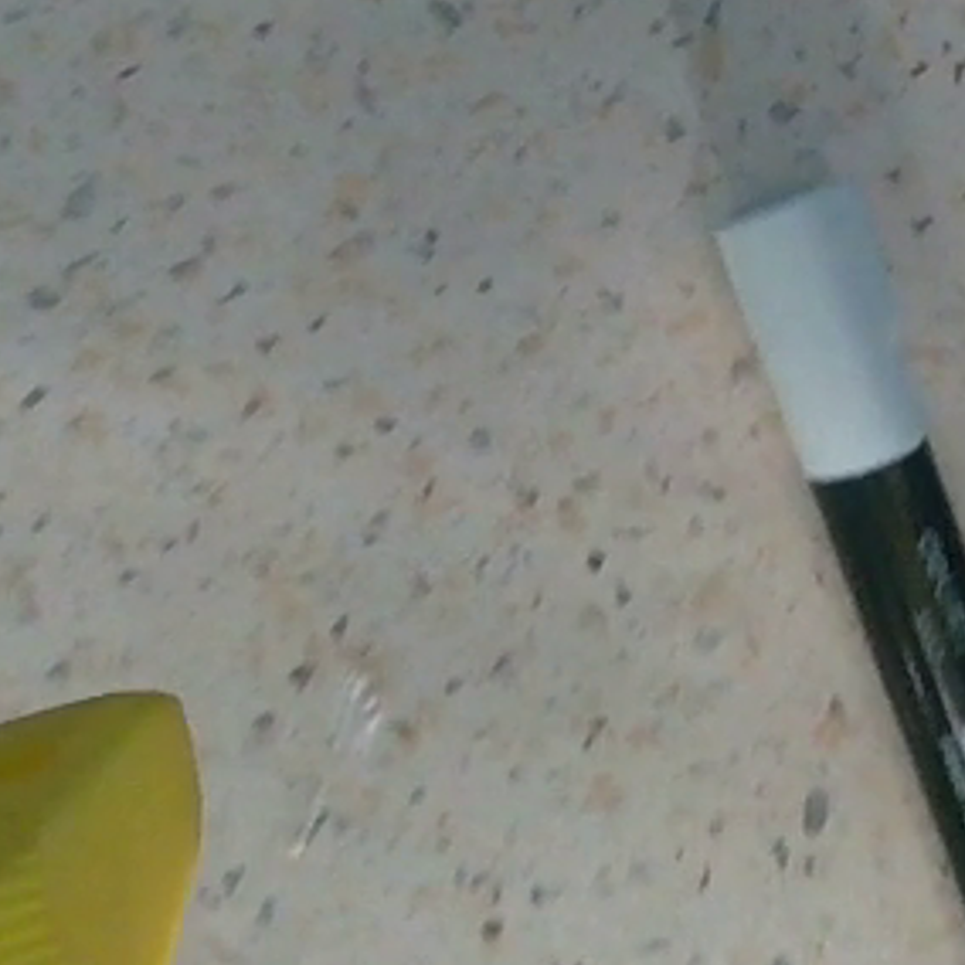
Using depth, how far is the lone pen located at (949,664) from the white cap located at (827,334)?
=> ~4cm
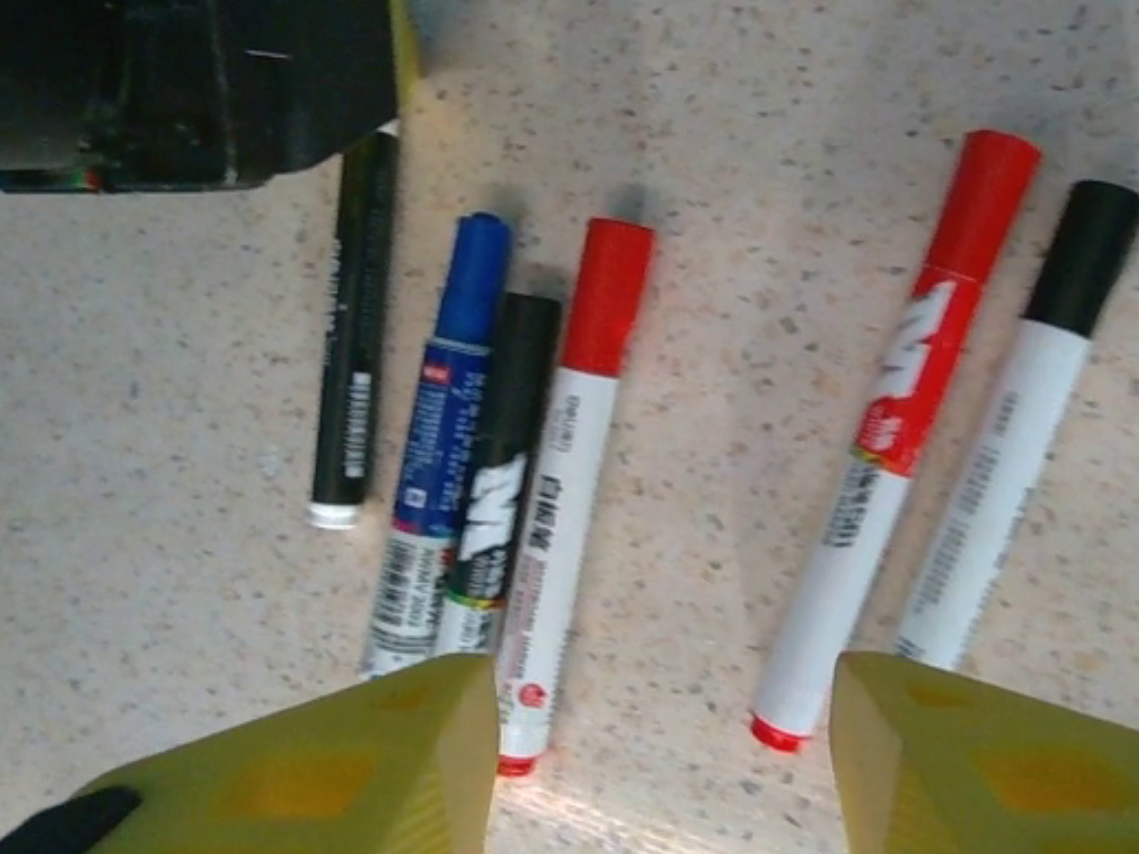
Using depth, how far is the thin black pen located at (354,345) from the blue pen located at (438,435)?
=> ~4cm
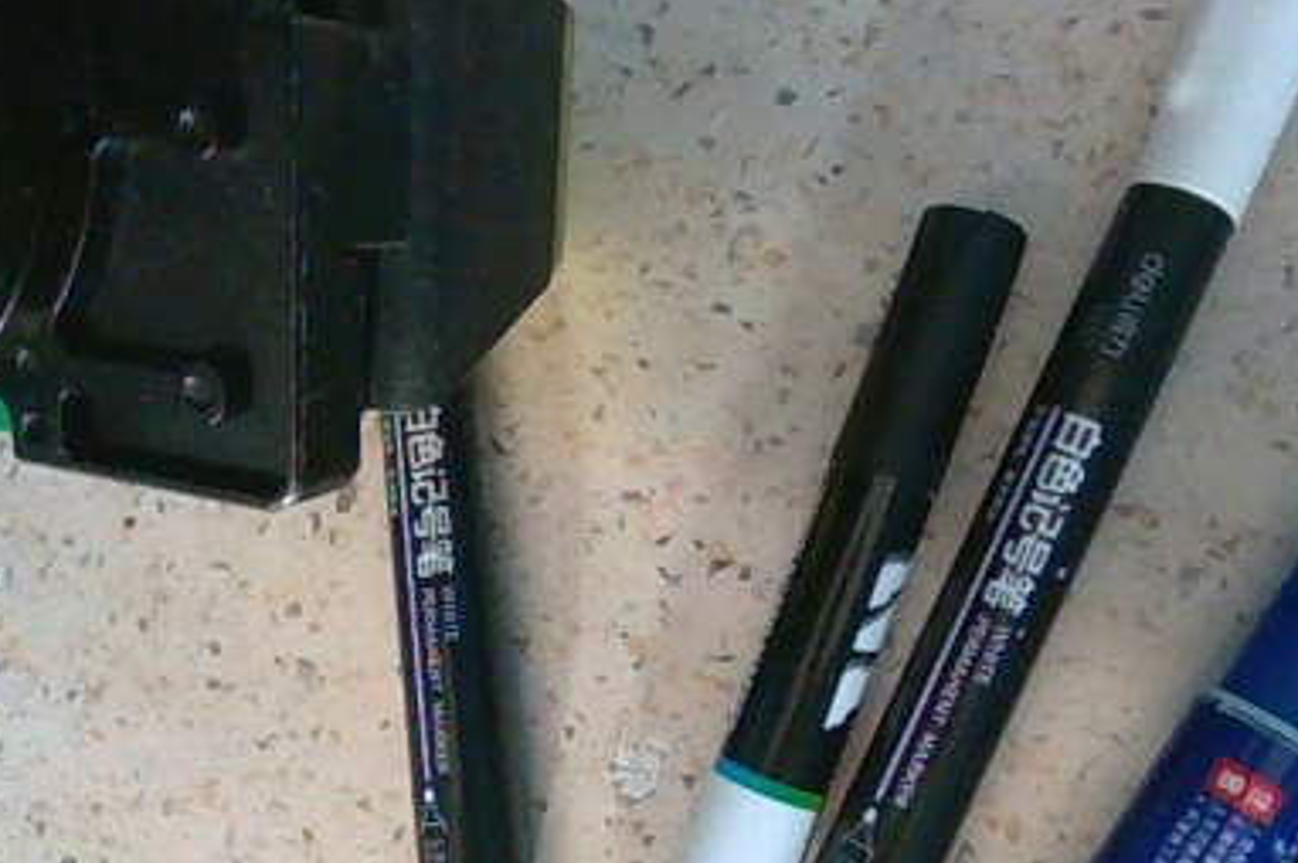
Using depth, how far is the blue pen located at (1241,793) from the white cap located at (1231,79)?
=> ~9cm
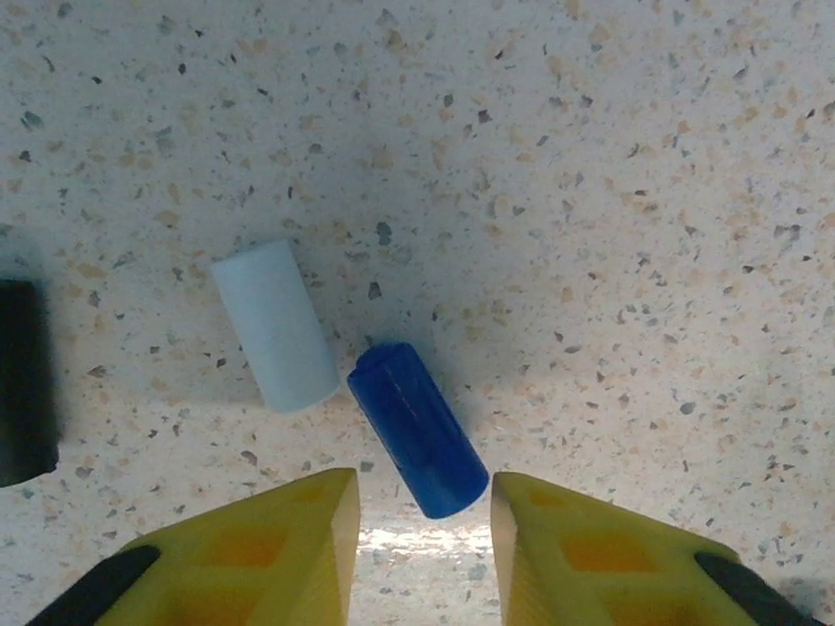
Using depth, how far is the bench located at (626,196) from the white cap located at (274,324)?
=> ~7cm
